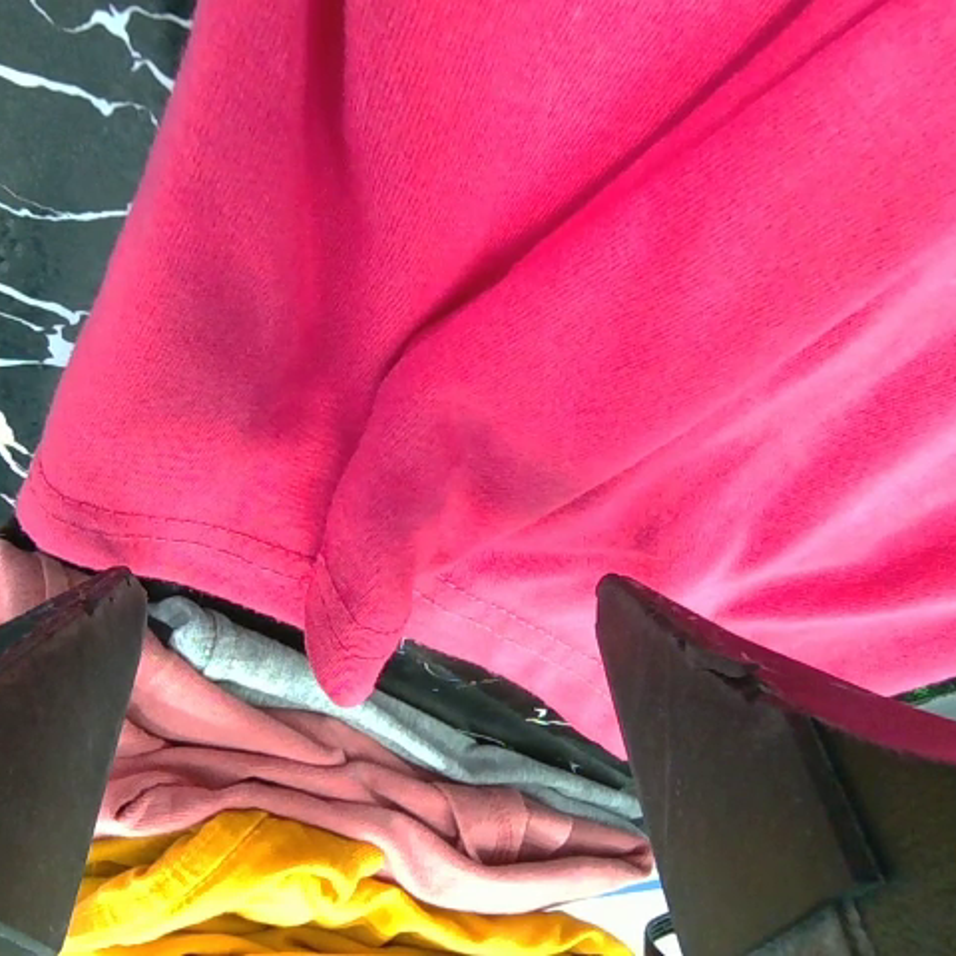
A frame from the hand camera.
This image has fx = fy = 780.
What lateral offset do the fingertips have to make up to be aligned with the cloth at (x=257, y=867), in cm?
3 centimetres left
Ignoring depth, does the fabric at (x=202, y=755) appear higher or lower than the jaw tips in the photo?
lower
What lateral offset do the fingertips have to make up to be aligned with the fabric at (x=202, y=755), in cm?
5 centimetres left
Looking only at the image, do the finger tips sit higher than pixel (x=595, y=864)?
yes
